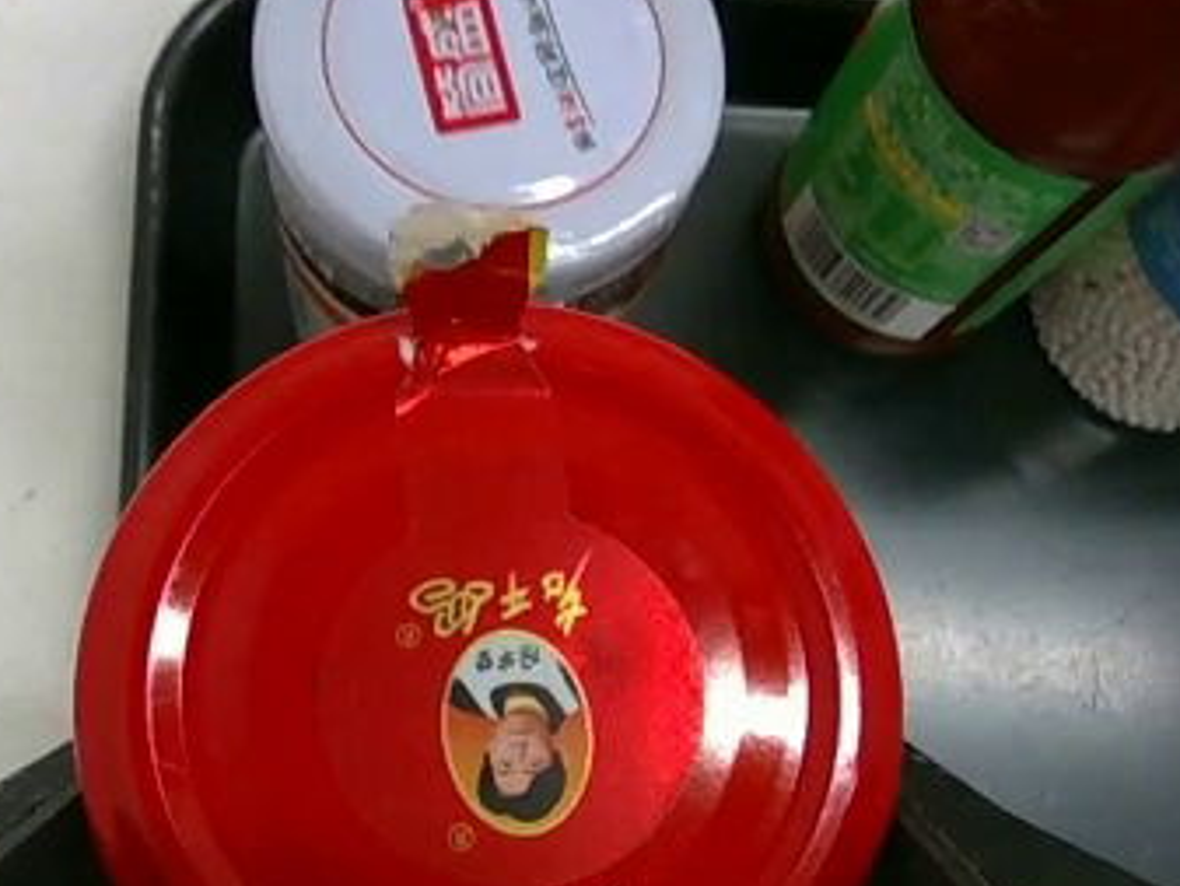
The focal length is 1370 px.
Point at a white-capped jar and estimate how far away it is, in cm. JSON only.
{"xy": [481, 33], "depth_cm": 17.6}
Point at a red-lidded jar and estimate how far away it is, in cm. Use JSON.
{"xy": [488, 723], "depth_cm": 10.2}
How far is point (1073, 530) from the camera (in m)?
0.276
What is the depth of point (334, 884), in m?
0.100
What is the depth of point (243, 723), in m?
0.102
